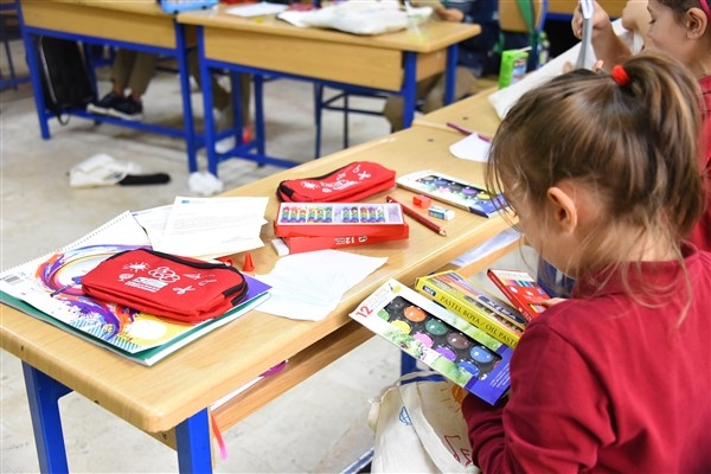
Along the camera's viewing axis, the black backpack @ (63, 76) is 420 centimetres out.
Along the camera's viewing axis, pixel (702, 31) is 166 centimetres out.
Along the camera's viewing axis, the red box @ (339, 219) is 166 centimetres out.
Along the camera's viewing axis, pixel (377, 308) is 150 centimetres out.
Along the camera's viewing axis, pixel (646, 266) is 123 centimetres out.
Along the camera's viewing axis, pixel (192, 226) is 164 centimetres out.
